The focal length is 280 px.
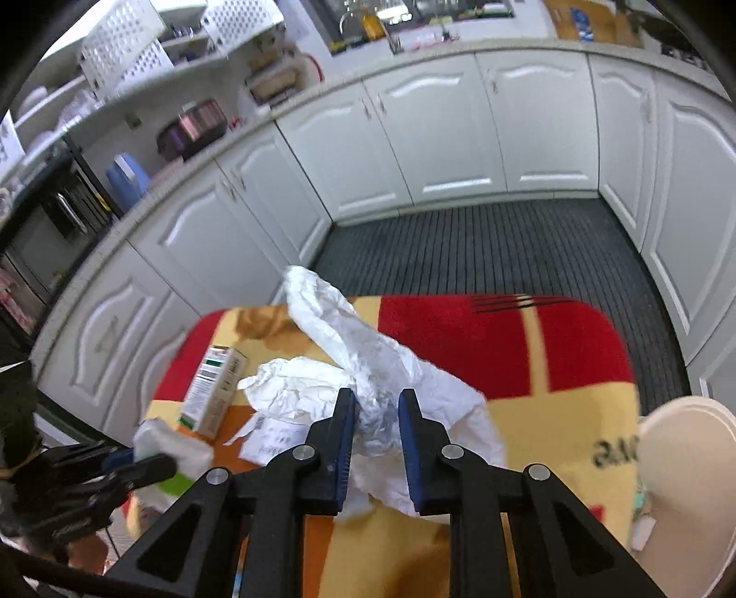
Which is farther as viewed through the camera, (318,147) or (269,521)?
(318,147)

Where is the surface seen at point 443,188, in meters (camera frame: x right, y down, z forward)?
(0.332, -0.636, 1.160)

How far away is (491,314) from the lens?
8.67 inches

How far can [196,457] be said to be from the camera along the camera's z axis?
0.503 feet

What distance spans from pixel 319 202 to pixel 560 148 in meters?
1.203

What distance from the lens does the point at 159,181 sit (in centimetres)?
64.0

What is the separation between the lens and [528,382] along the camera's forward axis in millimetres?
175

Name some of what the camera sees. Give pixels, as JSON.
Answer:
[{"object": "cream bin", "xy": [686, 460]}]

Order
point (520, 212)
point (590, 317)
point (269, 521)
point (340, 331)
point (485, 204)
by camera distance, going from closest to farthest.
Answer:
1. point (269, 521)
2. point (340, 331)
3. point (590, 317)
4. point (520, 212)
5. point (485, 204)

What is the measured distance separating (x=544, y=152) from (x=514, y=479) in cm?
130.3

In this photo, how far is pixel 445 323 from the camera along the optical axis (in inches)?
9.23

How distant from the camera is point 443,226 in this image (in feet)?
3.857

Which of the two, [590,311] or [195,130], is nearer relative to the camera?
[590,311]

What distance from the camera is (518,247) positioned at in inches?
37.03

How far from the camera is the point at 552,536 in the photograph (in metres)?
0.041

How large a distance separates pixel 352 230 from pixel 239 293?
0.744 metres

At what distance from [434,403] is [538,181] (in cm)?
129.7

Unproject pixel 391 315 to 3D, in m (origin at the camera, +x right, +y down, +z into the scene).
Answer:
(0.020, -0.011, 0.263)
